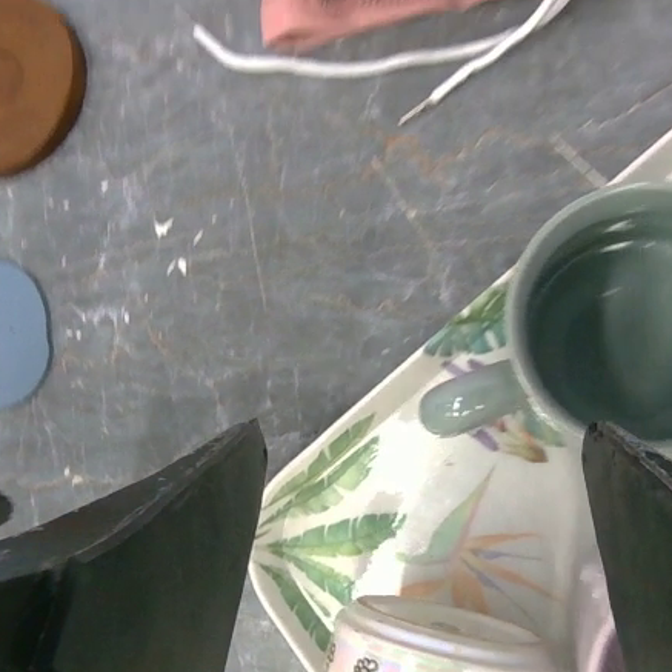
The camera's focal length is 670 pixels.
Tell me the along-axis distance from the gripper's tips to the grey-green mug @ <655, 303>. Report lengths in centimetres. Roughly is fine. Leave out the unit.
12

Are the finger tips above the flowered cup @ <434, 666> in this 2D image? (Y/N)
Y

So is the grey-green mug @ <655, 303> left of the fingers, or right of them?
right

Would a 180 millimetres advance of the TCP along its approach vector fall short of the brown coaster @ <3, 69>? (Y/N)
Y

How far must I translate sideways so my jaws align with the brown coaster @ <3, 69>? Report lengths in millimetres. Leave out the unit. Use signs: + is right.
-243

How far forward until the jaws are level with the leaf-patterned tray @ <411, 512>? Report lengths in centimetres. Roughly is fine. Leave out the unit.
6

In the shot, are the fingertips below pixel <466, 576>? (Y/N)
N

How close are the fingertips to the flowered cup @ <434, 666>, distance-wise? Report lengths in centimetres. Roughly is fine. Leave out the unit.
11

